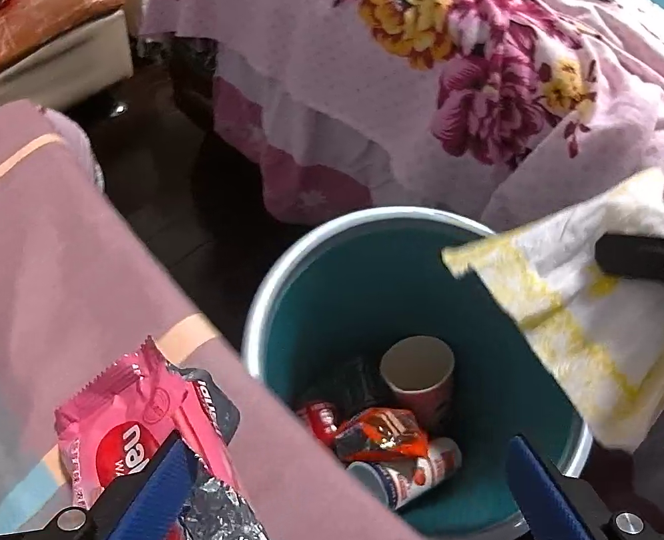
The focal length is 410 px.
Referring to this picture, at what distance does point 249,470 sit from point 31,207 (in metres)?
0.203

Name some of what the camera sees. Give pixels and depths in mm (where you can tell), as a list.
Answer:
- counter (27, 241): 187 mm
- teal bin (360, 294): 351 mm
- bed (494, 61): 278 mm
- orange-red wrapper (380, 434): 324 mm
- paper cup (420, 371): 375 mm
- pink snack wrapper (160, 428)

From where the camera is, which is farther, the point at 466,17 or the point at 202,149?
the point at 202,149

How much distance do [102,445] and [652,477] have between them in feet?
1.772

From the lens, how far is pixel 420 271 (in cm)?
33.7

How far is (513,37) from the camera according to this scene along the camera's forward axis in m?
0.273

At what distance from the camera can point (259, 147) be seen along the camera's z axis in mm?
600

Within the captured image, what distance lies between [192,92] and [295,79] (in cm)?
45.2

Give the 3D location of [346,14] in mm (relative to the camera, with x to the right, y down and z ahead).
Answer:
(11, -255, 349)

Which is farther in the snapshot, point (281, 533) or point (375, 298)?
point (375, 298)

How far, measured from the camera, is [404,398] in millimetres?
359

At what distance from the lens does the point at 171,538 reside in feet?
0.284

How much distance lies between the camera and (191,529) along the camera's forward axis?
9.0 cm

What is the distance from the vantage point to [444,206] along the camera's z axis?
382 mm

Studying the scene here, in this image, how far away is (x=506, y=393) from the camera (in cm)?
32.9

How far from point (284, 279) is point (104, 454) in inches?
6.16

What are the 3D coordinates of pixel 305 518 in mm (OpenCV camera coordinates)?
(-11, 91, 132)

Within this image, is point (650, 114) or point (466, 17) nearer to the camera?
point (650, 114)
